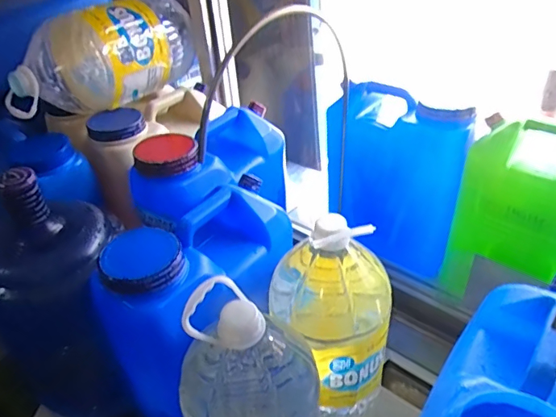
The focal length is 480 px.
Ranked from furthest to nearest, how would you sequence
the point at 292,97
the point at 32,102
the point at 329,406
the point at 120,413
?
the point at 292,97 → the point at 32,102 → the point at 120,413 → the point at 329,406

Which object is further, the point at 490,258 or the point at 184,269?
the point at 490,258

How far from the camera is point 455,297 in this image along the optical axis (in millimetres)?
1054

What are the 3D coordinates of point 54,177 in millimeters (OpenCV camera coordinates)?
(-444, -58, 944)

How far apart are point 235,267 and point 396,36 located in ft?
6.386

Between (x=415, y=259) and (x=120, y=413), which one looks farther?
(x=415, y=259)

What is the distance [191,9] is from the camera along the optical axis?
116.4 cm

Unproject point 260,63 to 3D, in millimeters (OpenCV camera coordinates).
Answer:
(-48, -380, 1321)

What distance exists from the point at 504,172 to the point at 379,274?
355mm

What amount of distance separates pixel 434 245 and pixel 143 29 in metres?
0.830

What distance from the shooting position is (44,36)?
1.057 m

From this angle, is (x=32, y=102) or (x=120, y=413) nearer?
(x=120, y=413)

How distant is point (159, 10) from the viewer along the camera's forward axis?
120.9 centimetres

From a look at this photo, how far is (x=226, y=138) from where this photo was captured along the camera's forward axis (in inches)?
41.07

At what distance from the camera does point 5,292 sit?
2.460 ft

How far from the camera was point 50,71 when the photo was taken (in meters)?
1.093

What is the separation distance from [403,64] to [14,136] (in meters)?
1.913

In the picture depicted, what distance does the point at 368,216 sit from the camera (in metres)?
1.217

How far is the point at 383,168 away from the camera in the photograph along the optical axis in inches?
44.83

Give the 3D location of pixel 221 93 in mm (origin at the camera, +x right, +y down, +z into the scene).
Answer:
(-142, -285, 1238)

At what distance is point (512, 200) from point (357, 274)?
0.406m

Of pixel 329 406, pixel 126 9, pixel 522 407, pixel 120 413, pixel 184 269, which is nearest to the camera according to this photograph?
pixel 522 407

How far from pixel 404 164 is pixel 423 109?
12.7 centimetres
